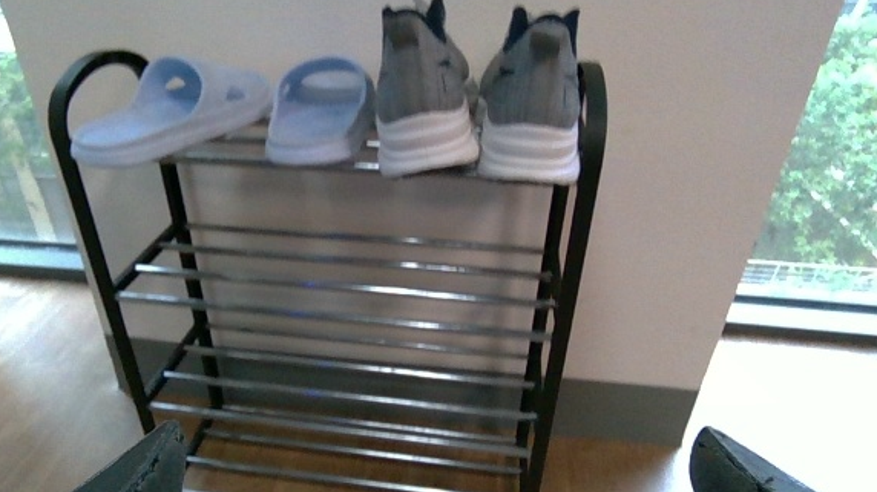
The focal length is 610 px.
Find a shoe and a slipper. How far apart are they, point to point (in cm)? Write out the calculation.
Shoe: at (529, 85), depth ~ 46.6 cm
Slipper: at (189, 100), depth ~ 57.6 cm
Gap in the image plane ~ 29.8 cm
Depth gap = 57.6 - 46.6 = 11.0 cm
Distance = sqrt(gap in the image plane**2 + depth gap**2) = sqrt(29.8**2 + 11.0**2) = 31.8 cm
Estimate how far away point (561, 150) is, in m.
0.489
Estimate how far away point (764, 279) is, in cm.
113.5
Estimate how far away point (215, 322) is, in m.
0.929
